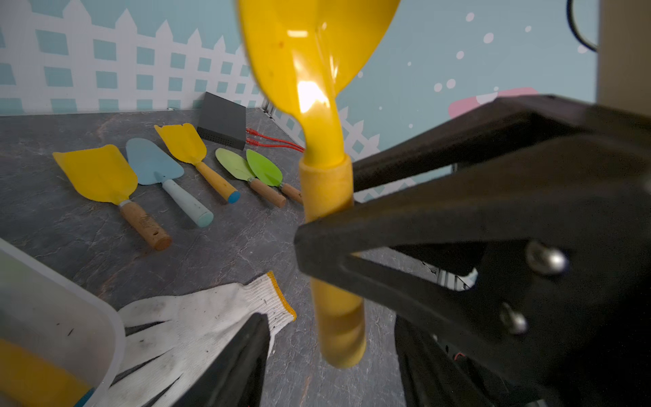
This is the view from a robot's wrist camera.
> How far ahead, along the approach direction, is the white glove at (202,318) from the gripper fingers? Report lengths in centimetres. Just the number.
12.1
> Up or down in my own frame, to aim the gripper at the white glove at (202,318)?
down
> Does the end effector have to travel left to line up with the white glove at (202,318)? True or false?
true
